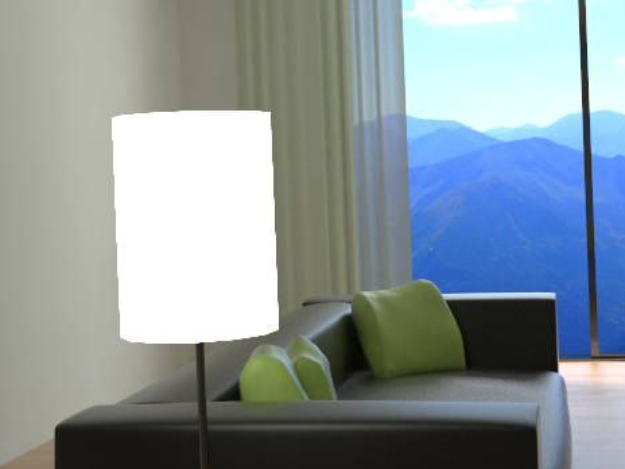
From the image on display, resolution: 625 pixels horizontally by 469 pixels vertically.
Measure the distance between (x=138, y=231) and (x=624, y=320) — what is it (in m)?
11.4

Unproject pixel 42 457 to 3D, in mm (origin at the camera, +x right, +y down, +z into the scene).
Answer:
(-1120, 925, 5098)

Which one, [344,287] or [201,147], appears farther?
[344,287]

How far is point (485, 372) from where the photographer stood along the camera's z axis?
4447 mm

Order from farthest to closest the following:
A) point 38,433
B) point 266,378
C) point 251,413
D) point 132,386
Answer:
point 132,386, point 38,433, point 266,378, point 251,413

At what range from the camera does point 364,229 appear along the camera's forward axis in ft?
22.9

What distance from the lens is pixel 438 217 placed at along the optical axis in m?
13.0

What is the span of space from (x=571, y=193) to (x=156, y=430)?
1088cm

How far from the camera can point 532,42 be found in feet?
42.2

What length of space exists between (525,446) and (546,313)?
2.31 m

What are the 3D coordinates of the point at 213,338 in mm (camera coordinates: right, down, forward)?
(-169, 178, 2076)

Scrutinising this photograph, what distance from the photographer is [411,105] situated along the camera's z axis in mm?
12973

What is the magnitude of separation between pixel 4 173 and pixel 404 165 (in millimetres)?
2578

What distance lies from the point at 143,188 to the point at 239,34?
5150 millimetres

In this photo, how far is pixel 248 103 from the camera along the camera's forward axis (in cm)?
708

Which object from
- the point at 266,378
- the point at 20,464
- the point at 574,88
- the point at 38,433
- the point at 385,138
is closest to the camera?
the point at 266,378

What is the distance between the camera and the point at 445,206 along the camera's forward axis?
1302cm

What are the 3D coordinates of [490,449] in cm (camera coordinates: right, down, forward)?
(35, 42, 236)

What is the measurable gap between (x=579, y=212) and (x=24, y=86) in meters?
8.69

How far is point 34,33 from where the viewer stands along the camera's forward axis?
5357mm

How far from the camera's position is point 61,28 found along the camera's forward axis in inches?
222

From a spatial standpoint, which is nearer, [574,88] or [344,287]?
[344,287]

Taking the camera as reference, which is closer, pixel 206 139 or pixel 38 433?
pixel 206 139
